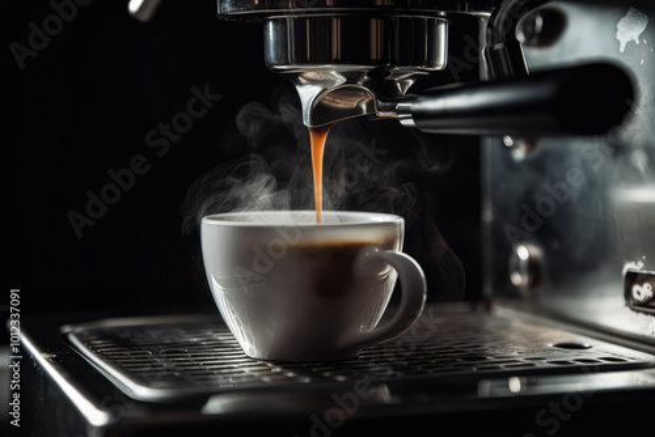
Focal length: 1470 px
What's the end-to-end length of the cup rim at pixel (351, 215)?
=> 90 mm
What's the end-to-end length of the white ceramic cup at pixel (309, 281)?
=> 93 mm
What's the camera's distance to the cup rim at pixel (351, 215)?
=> 669 mm
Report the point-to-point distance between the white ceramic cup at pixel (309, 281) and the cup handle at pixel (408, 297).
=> 41 mm
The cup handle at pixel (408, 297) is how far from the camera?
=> 604 mm
